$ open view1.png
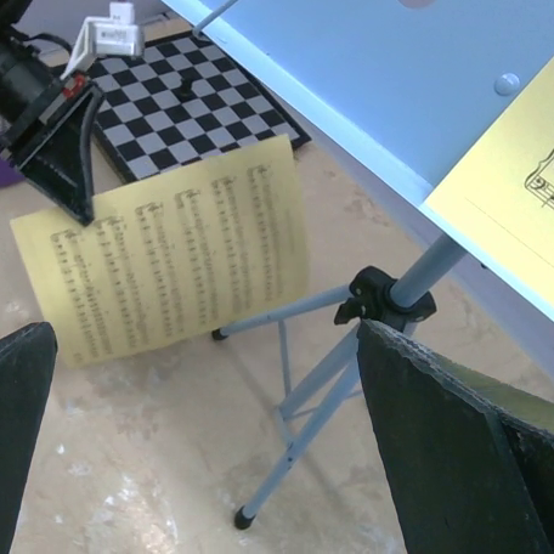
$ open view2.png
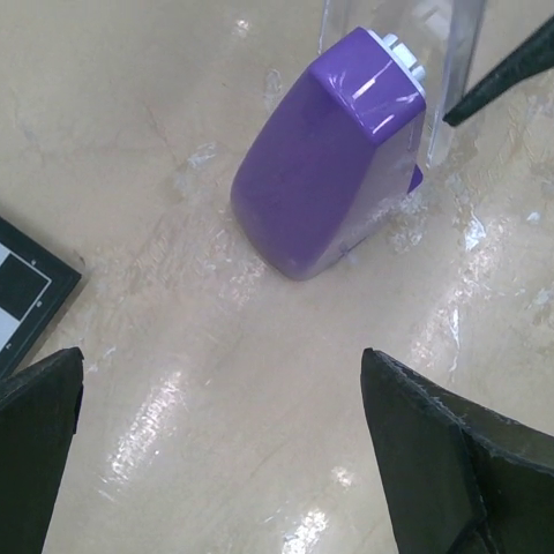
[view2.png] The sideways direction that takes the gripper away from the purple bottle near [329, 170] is left.
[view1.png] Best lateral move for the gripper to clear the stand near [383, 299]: left.
